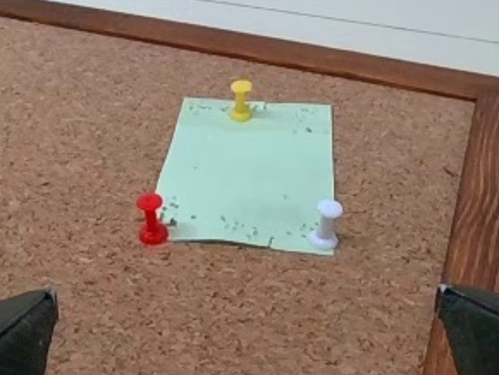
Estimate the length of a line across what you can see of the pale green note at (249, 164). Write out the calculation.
Actual size ~ 5.1 cm
Endpoints: (165, 157), (334, 173)
Size in the image = sqrt((334 - 165)**2 + (173 - 157)**2) = 170 px
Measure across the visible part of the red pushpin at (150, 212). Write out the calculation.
Actual size ~ 1.4 cm
Endpoints: (149, 193), (154, 244)
Size in the image = sqrt((154 - 149)**2 + (244 - 193)**2) = 51 px
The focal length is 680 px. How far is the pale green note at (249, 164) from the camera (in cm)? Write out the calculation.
Depth = focal length * actual size / size in the image = 680 * 5.1 / 170 = 20.4 cm
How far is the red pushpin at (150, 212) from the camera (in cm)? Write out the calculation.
Depth = focal length * actual size / size in the image = 680 * 1.4 / 51 = 18.7 cm
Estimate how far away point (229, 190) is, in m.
0.194
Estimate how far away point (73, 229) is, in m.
0.184
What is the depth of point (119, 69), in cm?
25.1
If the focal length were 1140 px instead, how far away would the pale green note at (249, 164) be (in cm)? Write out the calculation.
Depth = focal length * actual size / size in the image = 1140 * 5.1 / 170 = 34.2 cm
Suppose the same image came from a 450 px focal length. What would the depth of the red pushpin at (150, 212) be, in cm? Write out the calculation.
Depth = focal length * actual size / size in the image = 450 * 1.4 / 51 = 12.4 cm
